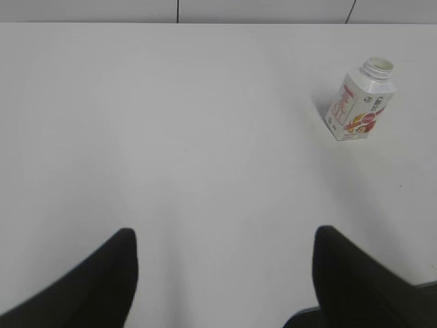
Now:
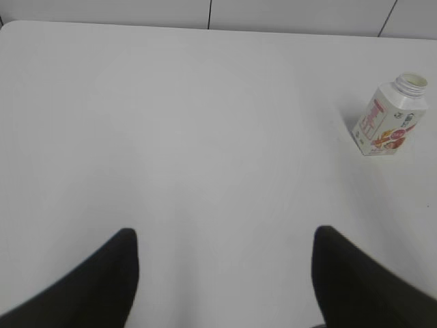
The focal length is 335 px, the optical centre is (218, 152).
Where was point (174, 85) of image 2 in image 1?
[146, 81]
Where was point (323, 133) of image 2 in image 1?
[298, 121]
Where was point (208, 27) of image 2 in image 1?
[177, 21]
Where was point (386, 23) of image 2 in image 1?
[351, 10]
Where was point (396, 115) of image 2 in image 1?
[366, 99]
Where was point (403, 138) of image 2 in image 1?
[373, 121]
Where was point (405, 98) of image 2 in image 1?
[373, 82]
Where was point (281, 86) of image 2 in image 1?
[254, 77]
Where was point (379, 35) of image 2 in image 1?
[346, 21]
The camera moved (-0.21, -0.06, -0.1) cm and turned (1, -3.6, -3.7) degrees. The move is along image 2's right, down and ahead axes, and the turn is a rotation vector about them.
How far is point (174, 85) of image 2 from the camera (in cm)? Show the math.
In image 1: (146, 81)
Lens distortion: small
Corrected for the turn = (146, 81) rotated by (-1, 3.6, 3.7) degrees = (172, 84)
Disparity in x = 172 - 174 = -2 px, too small to triangulate
Estimated depth: about 53.5 cm
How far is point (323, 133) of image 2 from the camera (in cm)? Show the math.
In image 1: (298, 121)
Lens distortion: small
Corrected for the turn = (298, 121) rotated by (-1, 3.6, 3.7) degrees = (322, 132)
Disparity in x = 322 - 323 = -1 px, too small to triangulate
Estimated depth: about 48.9 cm
